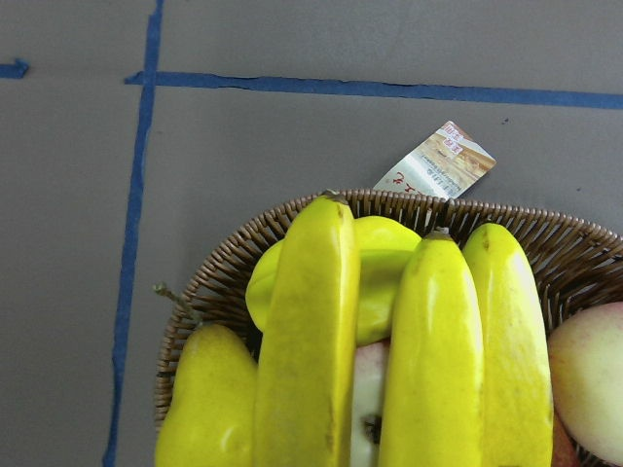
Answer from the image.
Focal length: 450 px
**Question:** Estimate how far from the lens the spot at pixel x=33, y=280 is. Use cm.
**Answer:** Estimated at 30.7 cm.

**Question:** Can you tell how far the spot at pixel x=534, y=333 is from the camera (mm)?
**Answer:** Roughly 211 mm.

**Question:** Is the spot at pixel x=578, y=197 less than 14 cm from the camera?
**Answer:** Nope.

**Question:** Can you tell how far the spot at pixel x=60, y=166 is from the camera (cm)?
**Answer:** Close to 31.1 cm.

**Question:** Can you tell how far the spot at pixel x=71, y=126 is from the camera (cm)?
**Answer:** Depth: 31.2 cm.

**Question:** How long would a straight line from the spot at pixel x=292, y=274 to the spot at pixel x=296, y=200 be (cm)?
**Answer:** It's about 7.3 cm.

